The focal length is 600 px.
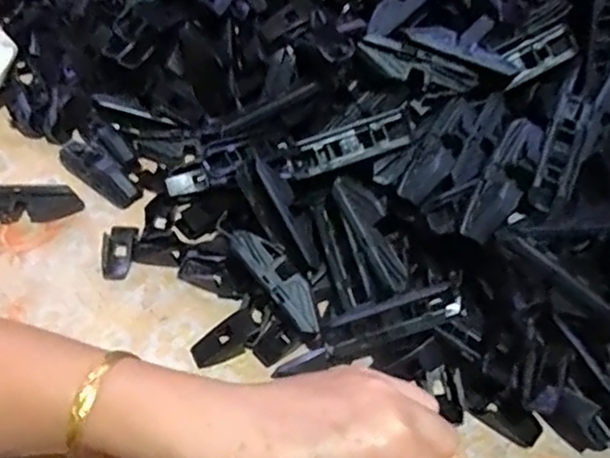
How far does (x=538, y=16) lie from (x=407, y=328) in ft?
0.676

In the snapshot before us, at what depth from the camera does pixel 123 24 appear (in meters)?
0.430

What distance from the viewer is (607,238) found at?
35.4 cm

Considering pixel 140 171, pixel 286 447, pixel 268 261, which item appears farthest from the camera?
pixel 140 171

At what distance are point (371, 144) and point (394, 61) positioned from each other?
0.170 ft

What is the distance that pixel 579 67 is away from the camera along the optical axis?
1.221ft

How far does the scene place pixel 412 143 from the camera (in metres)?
0.350

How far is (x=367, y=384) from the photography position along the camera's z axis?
250mm

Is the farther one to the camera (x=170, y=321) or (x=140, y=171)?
(x=140, y=171)

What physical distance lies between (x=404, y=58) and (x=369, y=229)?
101mm

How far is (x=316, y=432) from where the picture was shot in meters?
0.232

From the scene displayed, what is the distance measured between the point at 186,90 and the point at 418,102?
16.4 centimetres

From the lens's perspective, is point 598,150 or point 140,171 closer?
point 598,150

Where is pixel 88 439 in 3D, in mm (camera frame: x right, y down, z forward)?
(-91, 88, 239)

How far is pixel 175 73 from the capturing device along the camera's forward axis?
1.391ft

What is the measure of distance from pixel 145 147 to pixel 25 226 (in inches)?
3.87

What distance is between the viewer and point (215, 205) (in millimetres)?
383

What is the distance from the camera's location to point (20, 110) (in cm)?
43.9

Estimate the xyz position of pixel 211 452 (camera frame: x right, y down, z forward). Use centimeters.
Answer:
(-3.7, 8.9, 22.9)

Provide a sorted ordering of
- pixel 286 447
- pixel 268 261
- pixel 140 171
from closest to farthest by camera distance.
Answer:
1. pixel 286 447
2. pixel 268 261
3. pixel 140 171

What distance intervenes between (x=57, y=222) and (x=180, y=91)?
12.5 centimetres

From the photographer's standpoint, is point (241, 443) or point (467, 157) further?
point (467, 157)

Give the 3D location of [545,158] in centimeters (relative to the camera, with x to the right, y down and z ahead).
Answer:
(12.7, -3.7, 32.8)
